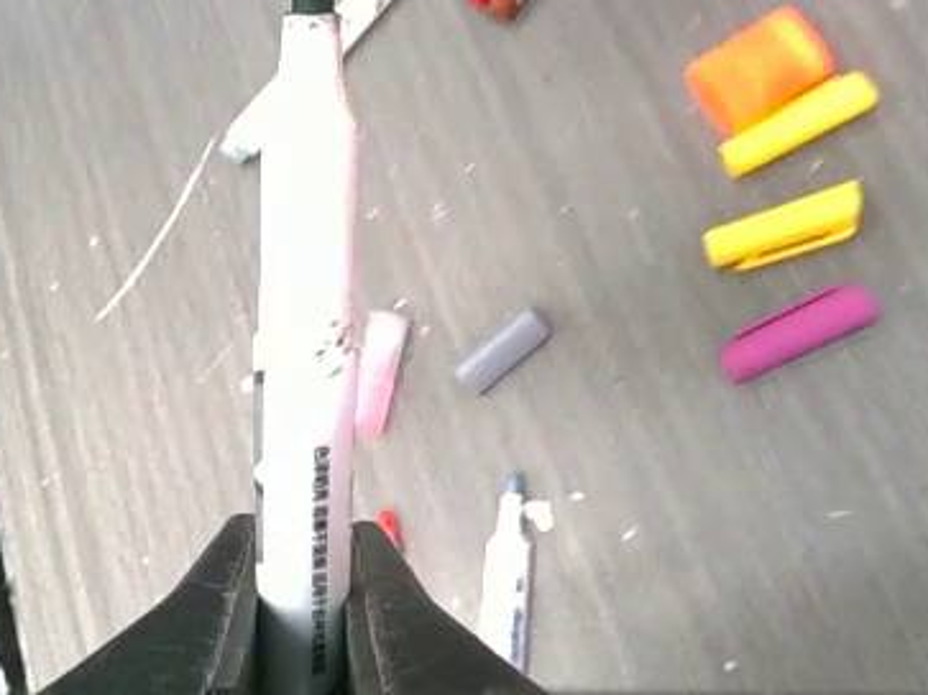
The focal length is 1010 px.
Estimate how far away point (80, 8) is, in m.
0.41
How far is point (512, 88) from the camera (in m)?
0.33
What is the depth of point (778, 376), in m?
0.29
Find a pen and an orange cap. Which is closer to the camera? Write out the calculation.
Pen: at (308, 351), depth ≈ 9.4 cm
Orange cap: at (778, 57), depth ≈ 28.9 cm
Compare the depths: 9.4 < 28.9
Answer: pen
